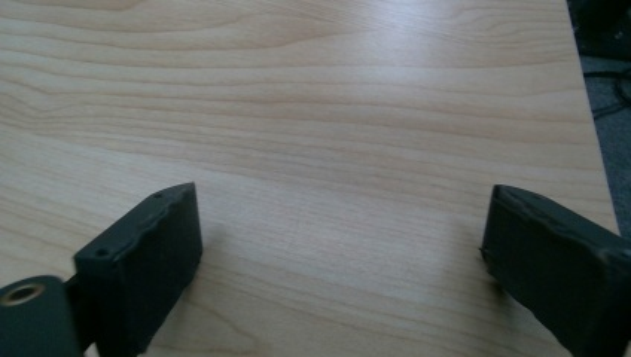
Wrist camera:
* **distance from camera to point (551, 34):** 15 cm
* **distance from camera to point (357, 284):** 10 cm
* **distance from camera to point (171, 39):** 14 cm
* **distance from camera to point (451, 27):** 15 cm
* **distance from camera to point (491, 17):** 15 cm
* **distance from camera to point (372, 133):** 12 cm
